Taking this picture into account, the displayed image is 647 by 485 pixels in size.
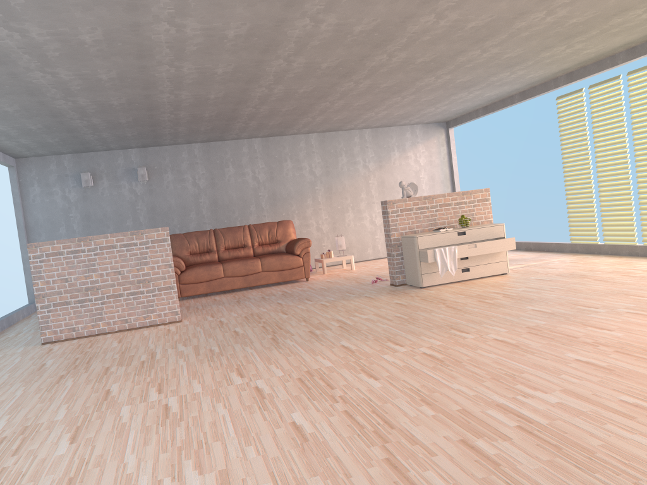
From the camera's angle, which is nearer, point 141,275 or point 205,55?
point 205,55

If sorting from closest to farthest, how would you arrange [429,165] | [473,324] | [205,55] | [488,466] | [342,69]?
[488,466] < [473,324] < [205,55] < [342,69] < [429,165]

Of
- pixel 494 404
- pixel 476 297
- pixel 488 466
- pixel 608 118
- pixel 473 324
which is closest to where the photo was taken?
pixel 488 466

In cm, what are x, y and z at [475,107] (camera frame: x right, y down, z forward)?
(258, -230, 952)

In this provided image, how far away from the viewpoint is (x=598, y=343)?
3.42m

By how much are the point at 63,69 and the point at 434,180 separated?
7.57 metres

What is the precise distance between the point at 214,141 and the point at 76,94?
4.27 metres

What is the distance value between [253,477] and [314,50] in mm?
3941

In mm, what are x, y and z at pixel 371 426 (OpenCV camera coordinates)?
(221, 842, 2563)

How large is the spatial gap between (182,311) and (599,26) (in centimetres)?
553

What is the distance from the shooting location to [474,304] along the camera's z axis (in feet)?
16.8

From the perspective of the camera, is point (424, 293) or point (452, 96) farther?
point (452, 96)

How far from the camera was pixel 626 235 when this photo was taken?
7013 millimetres

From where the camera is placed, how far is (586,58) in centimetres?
681

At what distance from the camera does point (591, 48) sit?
632 centimetres

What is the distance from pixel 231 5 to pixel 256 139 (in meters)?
6.23

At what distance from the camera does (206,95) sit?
6307mm

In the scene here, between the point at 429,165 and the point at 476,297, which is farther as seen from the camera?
the point at 429,165

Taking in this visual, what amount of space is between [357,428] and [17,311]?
707 centimetres

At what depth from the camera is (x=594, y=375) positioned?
287 centimetres

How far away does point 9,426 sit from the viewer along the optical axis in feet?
10.6

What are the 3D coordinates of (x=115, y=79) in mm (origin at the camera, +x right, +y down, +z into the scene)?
(-1940, -1521, 5238)

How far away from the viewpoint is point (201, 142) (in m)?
9.69
